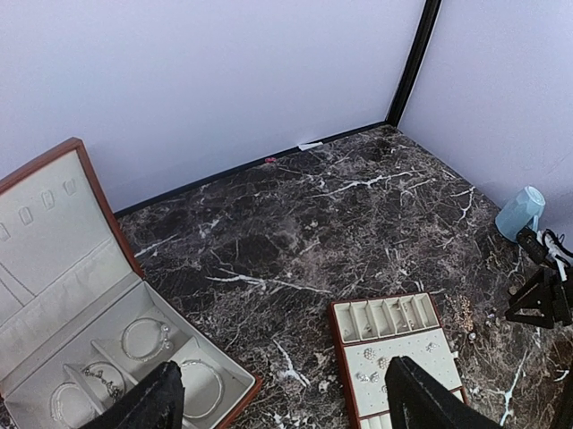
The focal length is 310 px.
(1) What distance is the open box seen at column 54, row 232 from the camera at, in millimeters? Just the number.
Solution: 233
(2) Identify the one closer to the camera: point column 493, row 392 or point column 531, row 124.
Solution: point column 493, row 392
(3) Roughly how far is point column 66, row 183 from the open box seen at column 54, row 232 in the actual scene, in millimeters? Just the number.
Solution: 48
